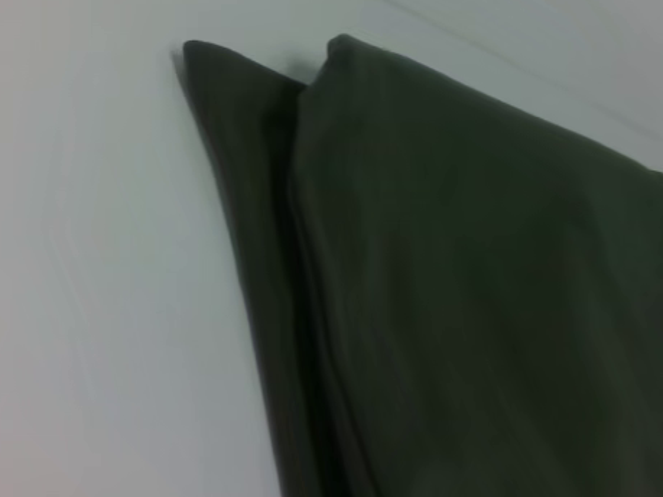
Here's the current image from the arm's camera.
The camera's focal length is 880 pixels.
> between the surface at (146,370) and the shirt at (522,343) which is further from camera
The shirt at (522,343)
> Is distance camera to the surface at (26,207) smaller than 0.4 m? Write 1 for yes and 0 for no.
1
> Give me the range from the camera to the surface at (522,418). Measure in meters.
0.266 m
> What's the distance to the surface at (588,461) from the camera position (meters)?
0.272 m
> How far off is the surface at (354,129) from whoever took this picture (meters)?
0.293 m
> What's the z-distance of the surface at (588,361) from the camera (meters)?
0.302 m
> How far is the surface at (523,409) from me, looking through this camera (meters)?
0.269 m
> Give me the direct distance from the surface at (523,409) to the shirt at (522,343). Measure in meters.
0.027 m
